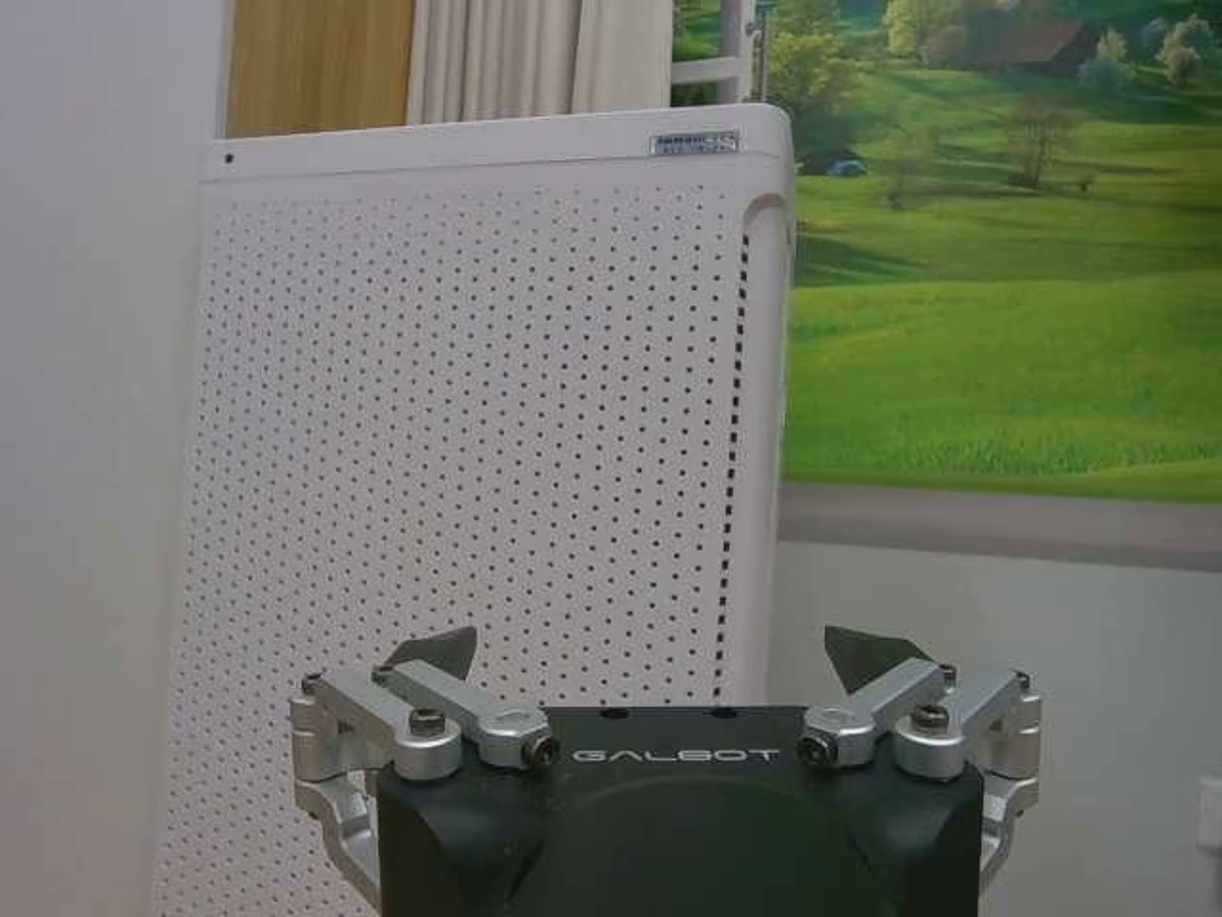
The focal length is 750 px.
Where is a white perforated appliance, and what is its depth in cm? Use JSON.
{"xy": [489, 362], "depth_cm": 62.8}
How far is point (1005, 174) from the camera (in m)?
1.013
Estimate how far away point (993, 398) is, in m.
1.011
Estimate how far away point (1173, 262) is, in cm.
95.5
